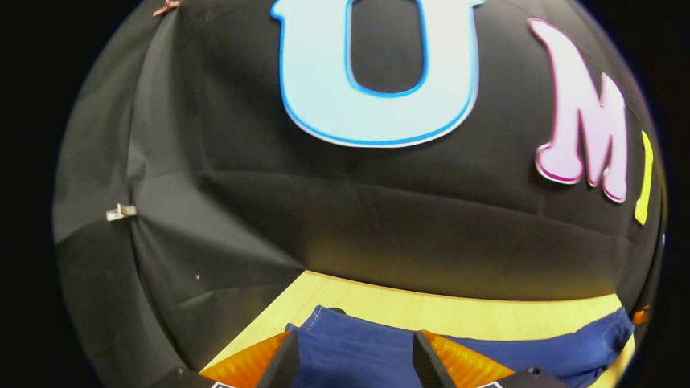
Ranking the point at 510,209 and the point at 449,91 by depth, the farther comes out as the point at 510,209.
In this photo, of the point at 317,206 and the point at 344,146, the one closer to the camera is the point at 344,146.
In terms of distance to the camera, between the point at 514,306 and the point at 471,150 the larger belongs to the point at 514,306.
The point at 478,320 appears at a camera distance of forty-one centimetres.
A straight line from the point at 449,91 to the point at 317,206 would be thirty centimetres long.
